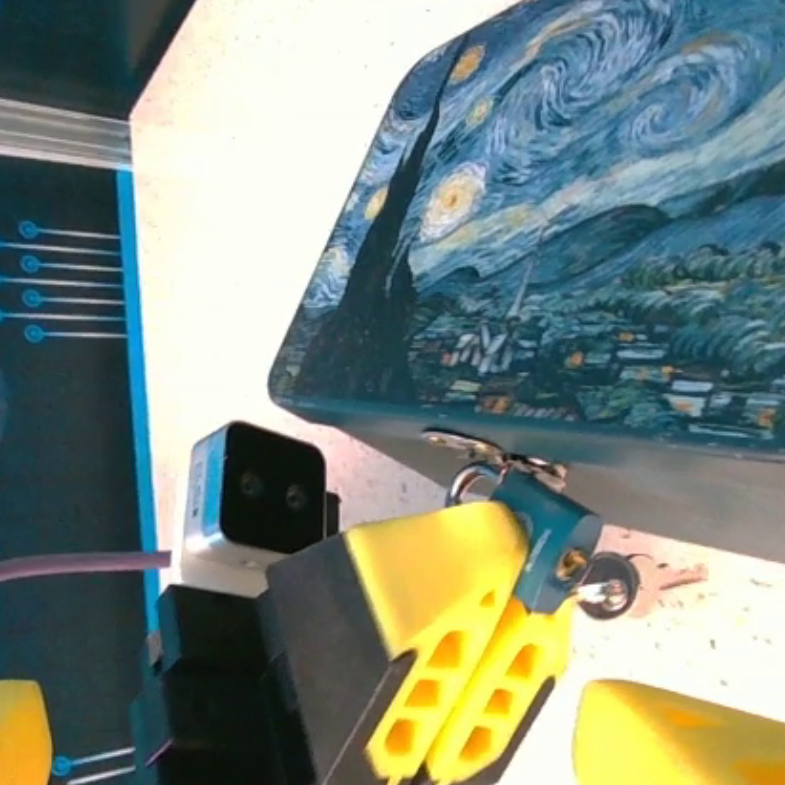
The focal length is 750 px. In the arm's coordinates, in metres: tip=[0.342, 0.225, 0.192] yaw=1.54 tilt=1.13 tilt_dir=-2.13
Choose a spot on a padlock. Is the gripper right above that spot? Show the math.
Padlock: at (554, 549)
Spot straight below the gripper: right of the image
Error right in the image ≈ -0.033 m
Error up in the image ≈ 0.012 m
Image right, in the arm's axes = (cos(yaw), sin(yaw)) = (cos(1.54), sin(1.54)) = (0.031, 1.000)
Image up, in the arm's axes = (-sin(yaw), cos(yaw)) = (-1.000, 0.031)
Move = error right × image right + error up × image up = -0.033 × (0.031, 1.000) + 0.012 × (-1.000, 0.031) = (-0.013, -0.033) m
Target = tip + move = (0.342, 0.225) + (-0.013, -0.033) = (0.329, 0.192) m
Length of the move = √((-0.013)² + (-0.033)²) = 0.035 m
Lined up (within 0.02 m)? 0.035 ≥ 0.02, so no
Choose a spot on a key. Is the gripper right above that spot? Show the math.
Key: at (621, 585)
Spot straight below the gripper: right of the image
Error right in the image ≈ -0.095 m
Error up in the image ≈ -0.014 m
Image right, in the arm's axes = (cos(yaw), sin(yaw)) = (cos(1.54), sin(1.54)) = (0.031, 1.000)
Image up, in the arm's axes = (-sin(yaw), cos(yaw)) = (-1.000, 0.031)
Move = error right × image right + error up × image up = -0.095 × (0.031, 1.000) + (-0.014) × (-1.000, 0.031) = (0.011, -0.095) m
Target = tip + move = (0.342, 0.225) + (0.011, -0.095) = (0.353, 0.130) m
Length of the move = √(0.011² + (-0.095)²) = 0.096 m
Lined up (within 0.02 m)? 0.096 ≥ 0.02, so no
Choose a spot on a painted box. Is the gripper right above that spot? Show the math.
Painted box: at (602, 224)
Spot straight below the gripper: right of the image
Error right in the image ≈ -0.026 m
Error up in the image ≈ 0.081 m
Image right, in the arm's axes = (cos(yaw), sin(yaw)) = (cos(1.54), sin(1.54)) = (0.031, 1.000)
Image up, in the arm's axes = (-sin(yaw), cos(yaw)) = (-1.000, 0.031)
Move = error right × image right + error up × image up = -0.026 × (0.031, 1.000) + 0.081 × (-1.000, 0.031) = (-0.082, -0.023) m
Target = tip + move = (0.342, 0.225) + (-0.082, -0.023) = (0.260, 0.202) m
Length of the move = √((-0.082)² + (-0.023)²) = 0.085 m
Lined up (within 0.02 m)? 0.085 ≥ 0.02, so no
